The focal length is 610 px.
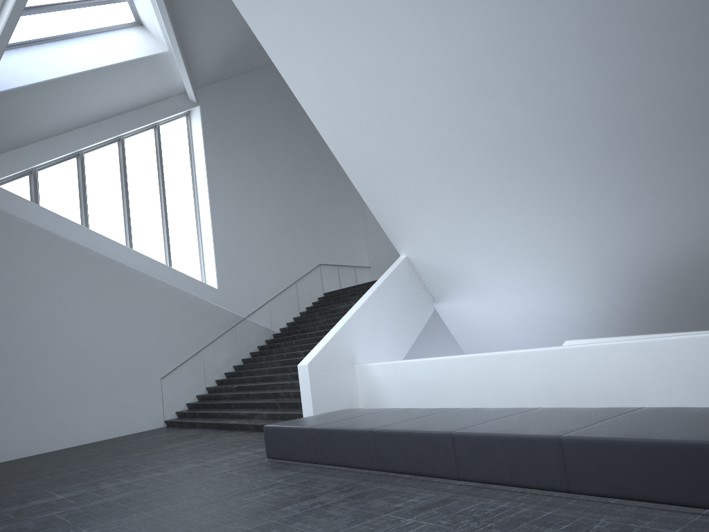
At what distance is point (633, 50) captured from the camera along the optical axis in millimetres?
7866

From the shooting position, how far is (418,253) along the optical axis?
16035 mm

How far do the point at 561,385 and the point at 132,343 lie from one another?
11.2 meters

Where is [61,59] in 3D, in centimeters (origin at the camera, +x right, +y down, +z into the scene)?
(-664, -468, 1391)

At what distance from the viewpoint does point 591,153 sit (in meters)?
9.76

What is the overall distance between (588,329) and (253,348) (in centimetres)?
1008

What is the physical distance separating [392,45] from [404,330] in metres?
7.61

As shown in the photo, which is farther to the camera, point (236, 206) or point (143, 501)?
point (236, 206)

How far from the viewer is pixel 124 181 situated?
17.2 meters

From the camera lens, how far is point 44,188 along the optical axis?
15373 millimetres

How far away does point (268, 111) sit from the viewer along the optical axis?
22.2 meters

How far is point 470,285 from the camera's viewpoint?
15945 millimetres

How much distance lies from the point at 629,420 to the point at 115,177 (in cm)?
1540

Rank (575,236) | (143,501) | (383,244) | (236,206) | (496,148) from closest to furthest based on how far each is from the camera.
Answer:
(143,501) < (496,148) < (575,236) < (236,206) < (383,244)

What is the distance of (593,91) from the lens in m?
8.74

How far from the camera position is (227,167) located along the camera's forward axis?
65.4ft

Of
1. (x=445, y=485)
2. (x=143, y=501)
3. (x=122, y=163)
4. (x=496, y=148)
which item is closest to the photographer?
(x=445, y=485)

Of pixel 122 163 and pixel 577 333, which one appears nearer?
pixel 577 333

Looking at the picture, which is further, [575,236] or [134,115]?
[134,115]

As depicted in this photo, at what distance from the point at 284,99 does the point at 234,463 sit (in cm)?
1676

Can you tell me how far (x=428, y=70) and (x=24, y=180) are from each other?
10.5 m

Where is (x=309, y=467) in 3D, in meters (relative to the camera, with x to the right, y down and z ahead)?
(-0.55, 2.48, 7.57)

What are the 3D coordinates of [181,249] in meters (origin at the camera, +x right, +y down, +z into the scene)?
(-5.24, -0.49, 18.56)
